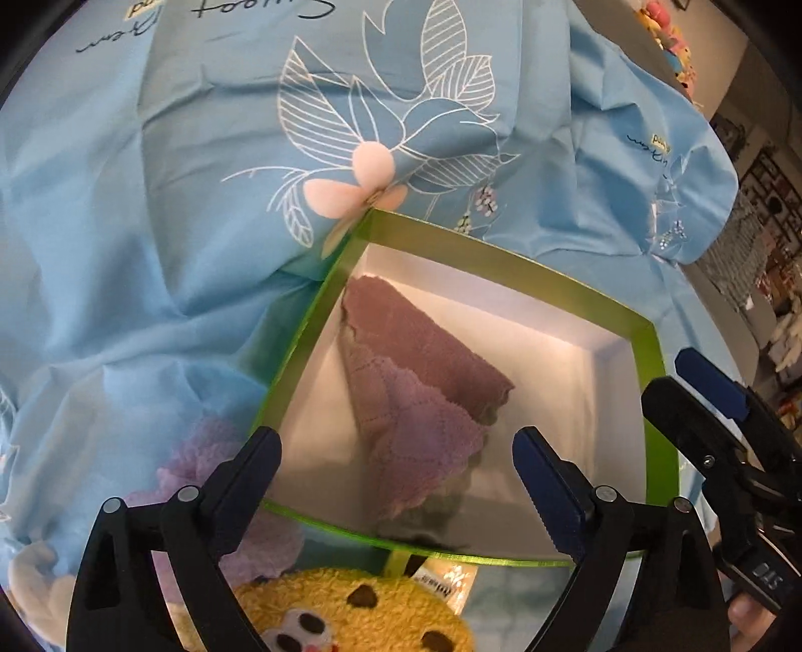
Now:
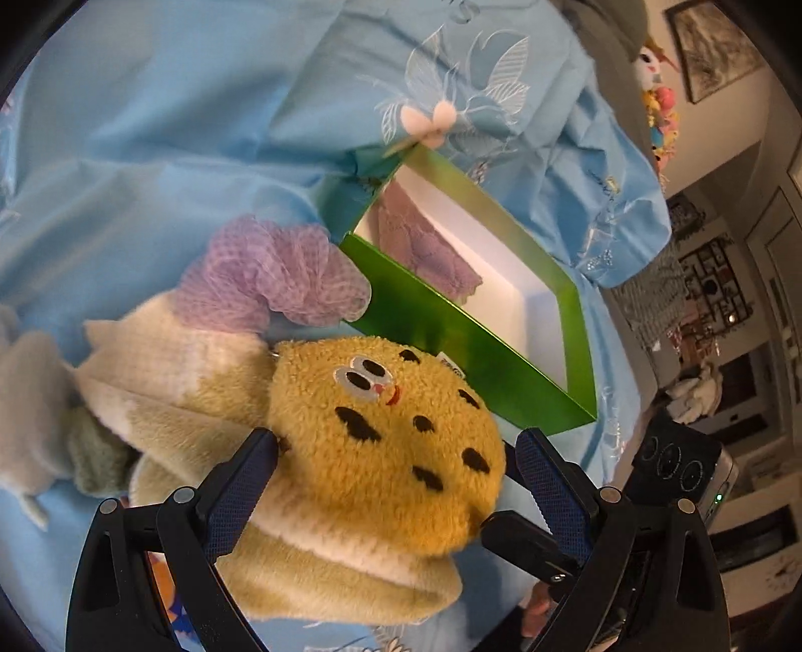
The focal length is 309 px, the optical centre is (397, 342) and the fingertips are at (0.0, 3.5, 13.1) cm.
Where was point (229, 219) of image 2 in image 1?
[174, 414]
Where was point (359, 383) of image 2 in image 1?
[289, 647]
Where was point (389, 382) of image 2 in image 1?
[327, 641]
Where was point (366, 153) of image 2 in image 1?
[298, 265]
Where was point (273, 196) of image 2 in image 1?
[202, 376]
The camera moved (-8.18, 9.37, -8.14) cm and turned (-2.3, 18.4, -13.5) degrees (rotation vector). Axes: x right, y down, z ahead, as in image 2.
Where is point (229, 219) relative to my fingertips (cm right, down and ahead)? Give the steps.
In image 1: (174, 414)
Lens distortion: too large to triangulate
Depth by eye ~ 19.6 cm
Right of the camera ~ -12.7 cm
Down from the camera ~ -9.3 cm
From the fingertips = (right, down, depth) - fingertips = (-12.7, -9.3, 19.6) - (0.0, 3.5, 13.1) = (-12.7, -12.8, 6.5) cm
Between the fingers? no
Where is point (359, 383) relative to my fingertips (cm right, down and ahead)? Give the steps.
In image 1: (289, 647)
Lens distortion: too large to triangulate
Depth by eye ~ 14.1 cm
Right of the camera = (x - centre x) * depth / focal length = (359 - 397) * 14.1 / 309 = -1.7 cm
Down from the camera = (y - centre y) * depth / focal length = (383 - 342) * 14.1 / 309 = 1.9 cm
From the fingertips = (right, down, depth) - fingertips = (-1.7, 1.9, 14.1) - (0.0, 3.5, 13.1) = (-1.7, -1.6, 1.0) cm
Between the fingers? maybe
